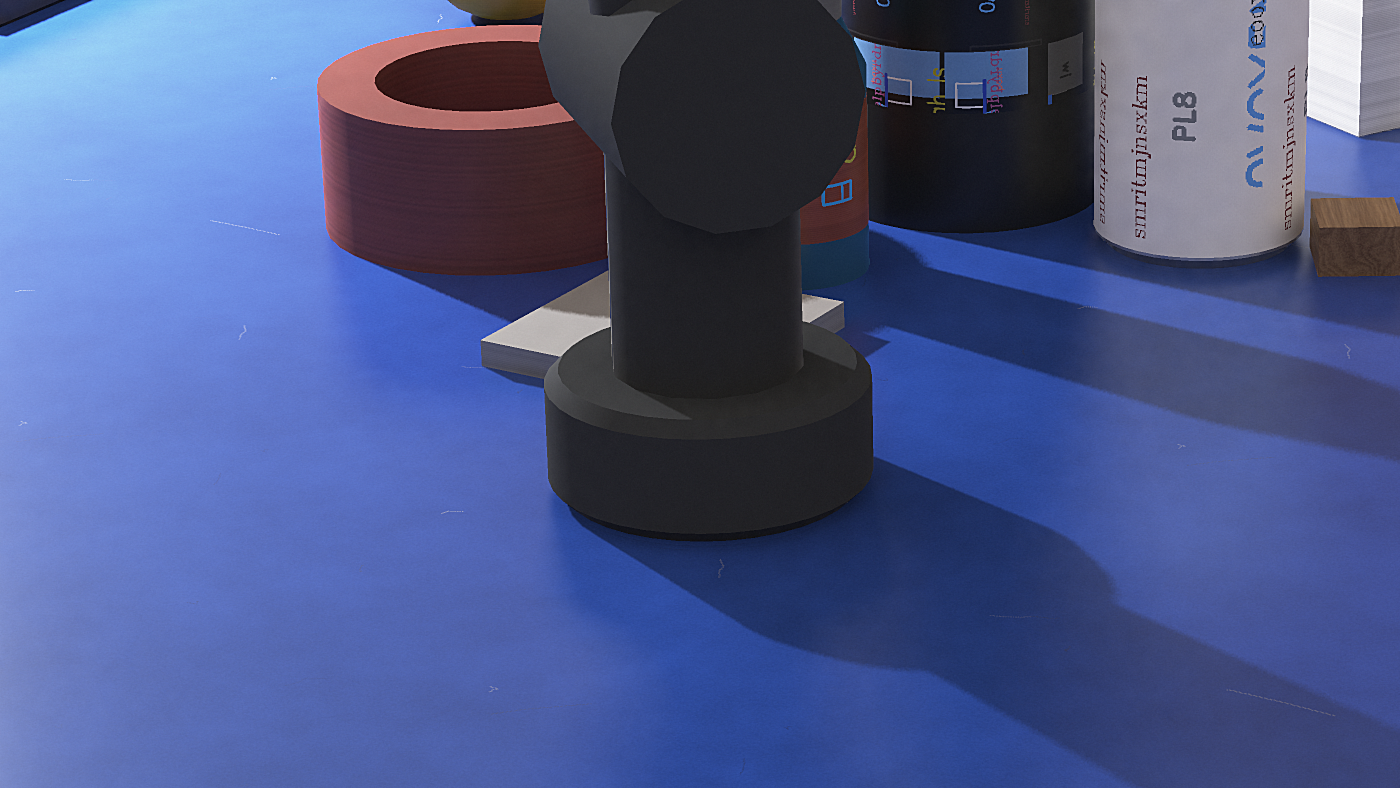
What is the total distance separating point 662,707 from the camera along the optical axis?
40.03 inches

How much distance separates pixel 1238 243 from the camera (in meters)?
1.29

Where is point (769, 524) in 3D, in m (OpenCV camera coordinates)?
(0.018, 0.035, 1.107)

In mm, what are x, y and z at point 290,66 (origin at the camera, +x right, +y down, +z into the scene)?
(-150, -120, 1522)

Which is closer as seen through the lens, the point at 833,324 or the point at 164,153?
the point at 833,324

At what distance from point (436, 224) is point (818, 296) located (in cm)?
12.3

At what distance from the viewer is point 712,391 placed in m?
1.11

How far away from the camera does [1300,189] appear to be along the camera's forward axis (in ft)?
4.27

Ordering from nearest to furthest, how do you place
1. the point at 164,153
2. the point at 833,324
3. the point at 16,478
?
the point at 16,478, the point at 833,324, the point at 164,153

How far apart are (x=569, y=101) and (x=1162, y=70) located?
0.24 meters

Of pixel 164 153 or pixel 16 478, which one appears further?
pixel 164 153

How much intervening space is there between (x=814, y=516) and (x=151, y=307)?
274 mm

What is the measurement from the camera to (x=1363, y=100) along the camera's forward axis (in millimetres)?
1404

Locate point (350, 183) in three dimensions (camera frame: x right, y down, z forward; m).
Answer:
(-0.111, -0.067, 1.319)

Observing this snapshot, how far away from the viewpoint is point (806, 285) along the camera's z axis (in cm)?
128.6

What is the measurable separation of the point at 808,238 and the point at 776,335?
171 millimetres

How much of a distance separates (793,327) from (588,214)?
8.00 inches

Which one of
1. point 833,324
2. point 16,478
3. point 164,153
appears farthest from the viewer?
point 164,153

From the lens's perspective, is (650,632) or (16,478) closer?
(650,632)

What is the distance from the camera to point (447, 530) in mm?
1122

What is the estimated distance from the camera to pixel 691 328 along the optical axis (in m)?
1.10

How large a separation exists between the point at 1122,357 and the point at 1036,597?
0.17 meters

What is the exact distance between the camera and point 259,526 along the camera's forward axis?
1128 mm
